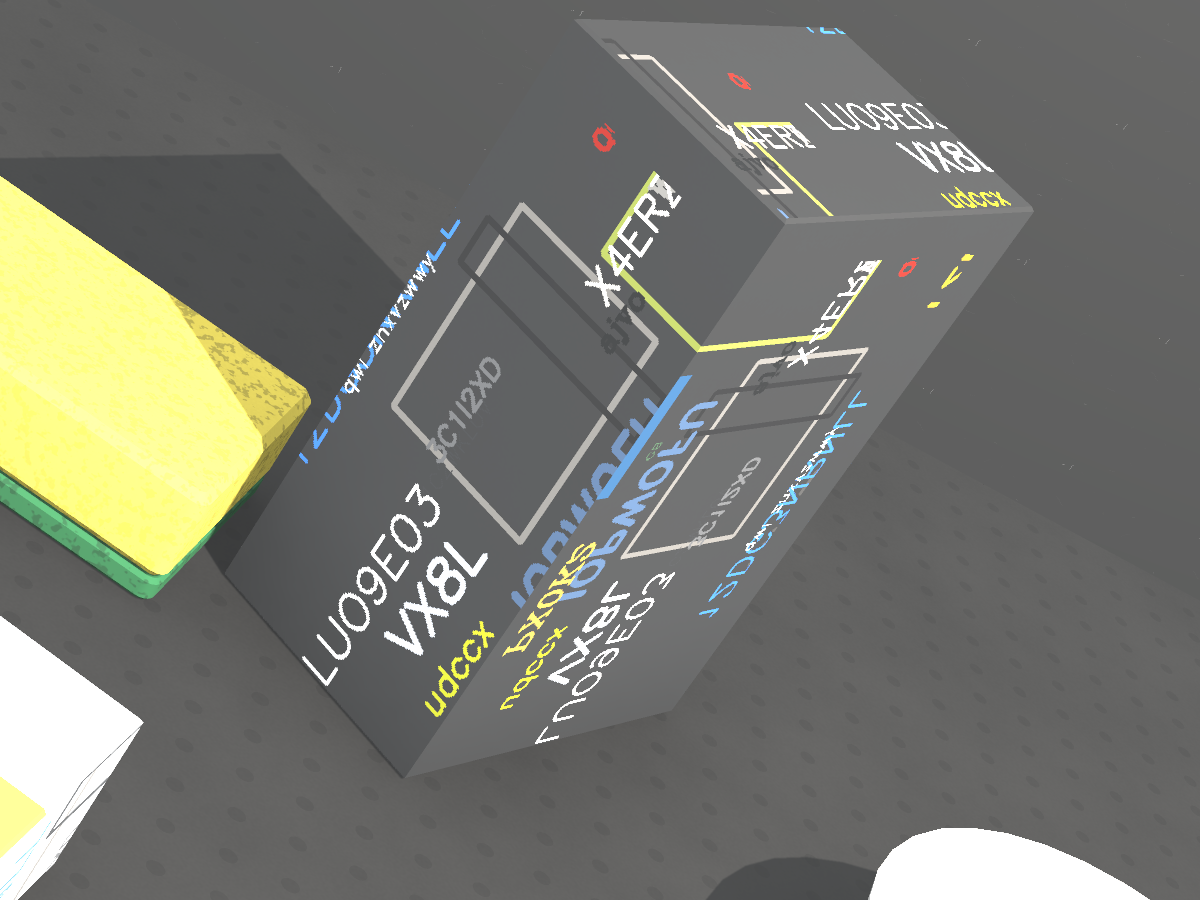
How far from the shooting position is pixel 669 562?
28.77 inches

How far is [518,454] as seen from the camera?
0.691m

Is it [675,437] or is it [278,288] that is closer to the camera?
[675,437]

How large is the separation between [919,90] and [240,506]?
43.4 cm

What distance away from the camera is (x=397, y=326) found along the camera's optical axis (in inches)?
27.84

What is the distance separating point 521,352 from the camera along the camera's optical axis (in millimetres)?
689

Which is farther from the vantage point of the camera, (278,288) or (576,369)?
(278,288)

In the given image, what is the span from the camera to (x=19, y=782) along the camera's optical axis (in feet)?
1.913

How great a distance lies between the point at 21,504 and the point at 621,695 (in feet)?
0.470

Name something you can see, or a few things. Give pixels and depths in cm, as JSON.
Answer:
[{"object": "box", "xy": [620, 384], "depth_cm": 67.5}]

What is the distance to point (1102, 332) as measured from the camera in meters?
1.175

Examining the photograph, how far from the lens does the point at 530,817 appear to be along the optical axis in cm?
73.1

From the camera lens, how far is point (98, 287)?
2.453 feet

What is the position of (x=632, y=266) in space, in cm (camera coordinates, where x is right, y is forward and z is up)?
(0.6, 67.1, 3.6)

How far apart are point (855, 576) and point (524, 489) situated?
9.02 inches

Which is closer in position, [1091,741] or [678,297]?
[678,297]

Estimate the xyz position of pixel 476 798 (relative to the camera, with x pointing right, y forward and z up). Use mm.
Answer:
(-26, 726, -74)

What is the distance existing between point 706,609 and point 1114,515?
1.551ft
